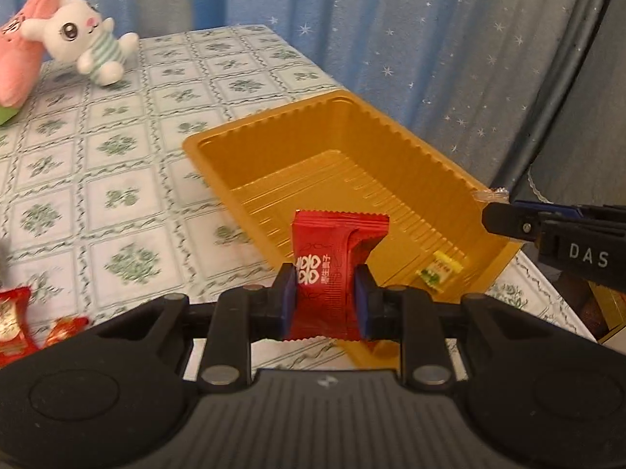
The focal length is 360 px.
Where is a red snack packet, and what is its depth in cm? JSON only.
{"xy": [330, 241], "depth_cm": 14.2}
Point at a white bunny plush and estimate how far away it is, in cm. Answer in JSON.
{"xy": [74, 34], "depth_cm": 38.8}
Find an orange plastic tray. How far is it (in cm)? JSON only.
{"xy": [324, 152], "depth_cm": 42.6}
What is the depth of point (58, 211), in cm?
29.8
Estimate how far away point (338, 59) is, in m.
0.898
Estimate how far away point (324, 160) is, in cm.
41.8
